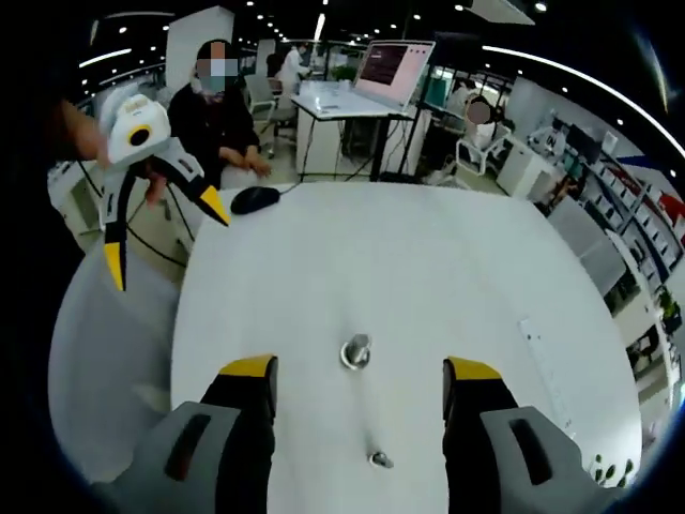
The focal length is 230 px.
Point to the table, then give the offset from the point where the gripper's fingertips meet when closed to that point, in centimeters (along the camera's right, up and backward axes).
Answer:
(364, 257), offset (1.9, 6.9, -25.0)

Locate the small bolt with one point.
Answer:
[380,459]

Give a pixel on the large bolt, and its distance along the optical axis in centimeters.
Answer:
[356,350], 23.3 centimeters

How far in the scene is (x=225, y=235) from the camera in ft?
1.20

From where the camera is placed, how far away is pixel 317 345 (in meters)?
0.27

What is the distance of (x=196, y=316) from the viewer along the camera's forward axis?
0.26 m

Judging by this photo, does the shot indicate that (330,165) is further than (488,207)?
Yes

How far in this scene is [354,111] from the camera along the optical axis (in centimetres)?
45.5

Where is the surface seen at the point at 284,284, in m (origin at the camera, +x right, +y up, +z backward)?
(-0.096, -0.032, -0.319)

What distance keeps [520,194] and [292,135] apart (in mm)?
3217

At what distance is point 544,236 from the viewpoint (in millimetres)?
562

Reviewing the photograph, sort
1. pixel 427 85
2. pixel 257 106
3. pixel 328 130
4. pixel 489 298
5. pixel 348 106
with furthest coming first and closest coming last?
pixel 257 106 → pixel 328 130 → pixel 427 85 → pixel 348 106 → pixel 489 298

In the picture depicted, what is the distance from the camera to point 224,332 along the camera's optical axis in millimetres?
253

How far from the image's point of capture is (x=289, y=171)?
7.094ft

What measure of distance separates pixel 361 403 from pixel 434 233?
352 mm

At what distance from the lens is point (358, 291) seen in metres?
0.33

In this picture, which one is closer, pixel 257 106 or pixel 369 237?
pixel 369 237

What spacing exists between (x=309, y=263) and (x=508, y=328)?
358 mm

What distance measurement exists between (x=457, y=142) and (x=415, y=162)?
506 mm

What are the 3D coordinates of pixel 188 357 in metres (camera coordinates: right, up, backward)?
(-0.208, -0.122, -0.218)
